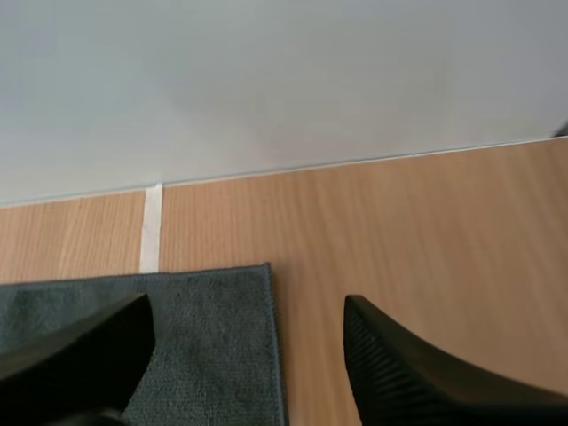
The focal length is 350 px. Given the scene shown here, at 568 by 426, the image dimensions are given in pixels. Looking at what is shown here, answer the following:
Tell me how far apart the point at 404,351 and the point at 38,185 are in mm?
226

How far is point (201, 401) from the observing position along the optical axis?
0.175 meters

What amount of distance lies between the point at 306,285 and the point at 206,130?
0.097m

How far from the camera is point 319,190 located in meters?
0.207

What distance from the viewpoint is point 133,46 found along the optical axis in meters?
0.119

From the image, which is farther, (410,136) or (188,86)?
(410,136)

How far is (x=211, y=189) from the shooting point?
0.706 ft

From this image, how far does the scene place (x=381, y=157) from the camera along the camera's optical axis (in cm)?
20.9

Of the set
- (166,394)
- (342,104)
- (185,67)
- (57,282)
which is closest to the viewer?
(185,67)

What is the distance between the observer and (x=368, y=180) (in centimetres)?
20.5

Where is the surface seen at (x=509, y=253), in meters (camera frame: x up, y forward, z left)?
(-0.020, 0.183, -0.119)

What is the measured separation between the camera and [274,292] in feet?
0.622

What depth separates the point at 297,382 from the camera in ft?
0.569

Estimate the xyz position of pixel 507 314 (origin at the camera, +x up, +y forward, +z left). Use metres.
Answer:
(-0.050, 0.173, -0.112)

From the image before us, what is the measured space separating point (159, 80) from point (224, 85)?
0.084 ft

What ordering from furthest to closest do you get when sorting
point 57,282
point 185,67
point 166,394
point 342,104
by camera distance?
point 57,282
point 166,394
point 342,104
point 185,67

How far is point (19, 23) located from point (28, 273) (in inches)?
6.22

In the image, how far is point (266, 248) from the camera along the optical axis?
0.198 metres

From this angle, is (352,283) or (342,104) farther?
(352,283)

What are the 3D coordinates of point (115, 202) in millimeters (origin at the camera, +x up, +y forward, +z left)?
(9, 220, 111)

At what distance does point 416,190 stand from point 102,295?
19.4 centimetres

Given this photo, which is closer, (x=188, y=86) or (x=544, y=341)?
(x=188, y=86)

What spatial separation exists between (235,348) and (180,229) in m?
0.077
